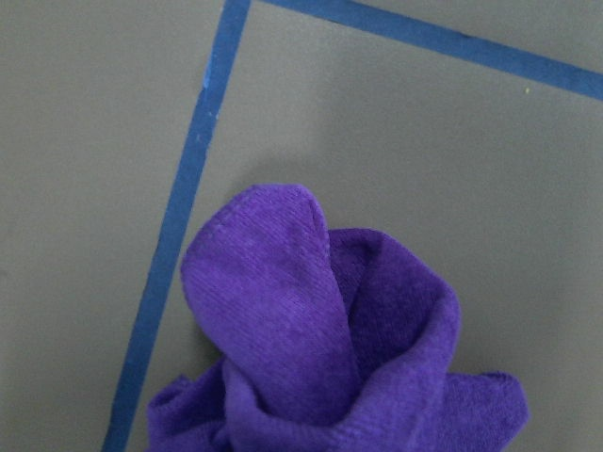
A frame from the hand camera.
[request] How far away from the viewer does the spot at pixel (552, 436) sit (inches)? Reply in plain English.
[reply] Looking through the camera, the spot at pixel (552, 436) is about 7.1 in away.
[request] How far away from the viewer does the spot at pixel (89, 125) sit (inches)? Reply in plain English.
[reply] Looking through the camera, the spot at pixel (89, 125) is about 6.9 in away.
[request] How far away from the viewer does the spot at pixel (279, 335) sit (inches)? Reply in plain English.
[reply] Looking through the camera, the spot at pixel (279, 335) is about 5.3 in away.
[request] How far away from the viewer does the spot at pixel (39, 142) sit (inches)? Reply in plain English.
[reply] Looking through the camera, the spot at pixel (39, 142) is about 6.9 in away.
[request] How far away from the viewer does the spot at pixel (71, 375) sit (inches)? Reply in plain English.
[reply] Looking through the camera, the spot at pixel (71, 375) is about 7.0 in away.
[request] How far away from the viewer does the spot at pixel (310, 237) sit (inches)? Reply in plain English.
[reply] Looking through the camera, the spot at pixel (310, 237) is about 5.9 in away.
